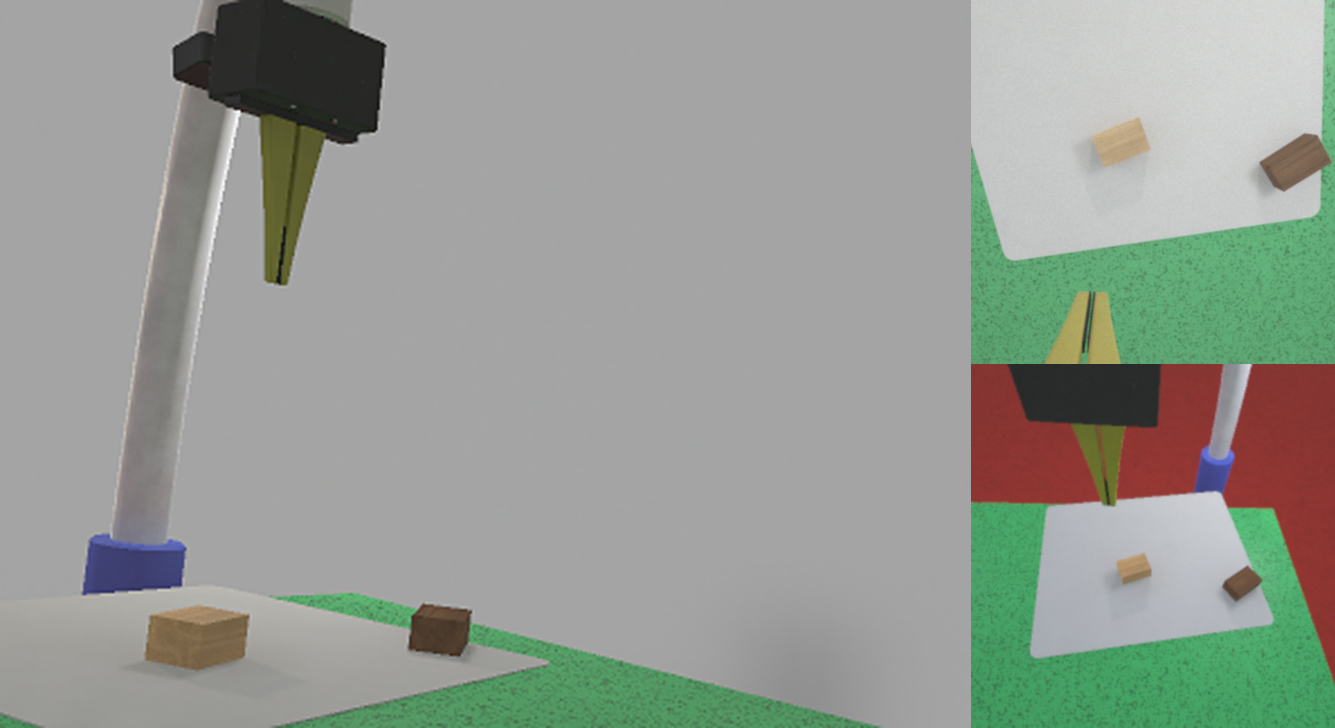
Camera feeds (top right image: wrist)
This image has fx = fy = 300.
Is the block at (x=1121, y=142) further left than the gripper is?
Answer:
Nope
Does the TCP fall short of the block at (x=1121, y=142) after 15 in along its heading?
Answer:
Nope
